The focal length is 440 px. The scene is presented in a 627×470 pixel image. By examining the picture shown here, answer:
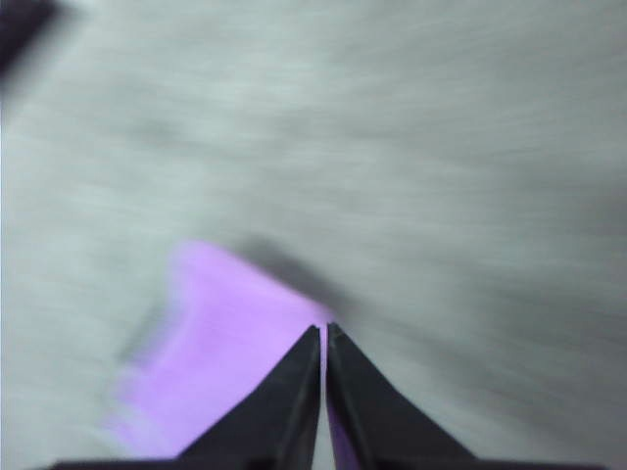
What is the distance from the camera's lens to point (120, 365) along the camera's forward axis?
318 mm

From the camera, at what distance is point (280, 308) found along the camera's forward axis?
25.8 cm

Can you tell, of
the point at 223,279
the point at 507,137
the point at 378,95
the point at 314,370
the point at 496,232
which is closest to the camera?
the point at 314,370

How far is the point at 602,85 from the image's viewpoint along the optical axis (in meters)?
0.251

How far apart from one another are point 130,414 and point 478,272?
232 mm

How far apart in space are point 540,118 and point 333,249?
14.4 centimetres

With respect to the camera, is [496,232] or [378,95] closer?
[496,232]

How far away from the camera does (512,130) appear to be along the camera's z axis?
0.865ft

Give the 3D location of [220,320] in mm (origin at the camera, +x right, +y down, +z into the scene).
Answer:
(-63, 55, 278)

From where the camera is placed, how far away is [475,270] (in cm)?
23.8

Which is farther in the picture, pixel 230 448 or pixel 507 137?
pixel 507 137

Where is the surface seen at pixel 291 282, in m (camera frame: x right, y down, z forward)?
(-0.020, 0.031, 0.285)

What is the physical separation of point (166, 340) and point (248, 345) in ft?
0.233

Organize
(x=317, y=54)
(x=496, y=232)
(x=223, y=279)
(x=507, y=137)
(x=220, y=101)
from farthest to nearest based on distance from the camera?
(x=220, y=101), (x=317, y=54), (x=223, y=279), (x=507, y=137), (x=496, y=232)

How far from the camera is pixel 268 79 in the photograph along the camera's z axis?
1.270ft

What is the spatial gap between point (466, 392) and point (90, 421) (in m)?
0.253

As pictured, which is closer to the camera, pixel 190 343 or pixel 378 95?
pixel 190 343

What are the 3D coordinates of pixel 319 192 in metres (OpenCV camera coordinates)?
(-0.001, -0.029, 0.307)

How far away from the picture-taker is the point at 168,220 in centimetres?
36.4

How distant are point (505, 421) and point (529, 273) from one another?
0.072 meters

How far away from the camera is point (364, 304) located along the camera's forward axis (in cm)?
25.7

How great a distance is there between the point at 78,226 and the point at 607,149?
0.419 metres

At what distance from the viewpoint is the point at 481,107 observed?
0.919 ft
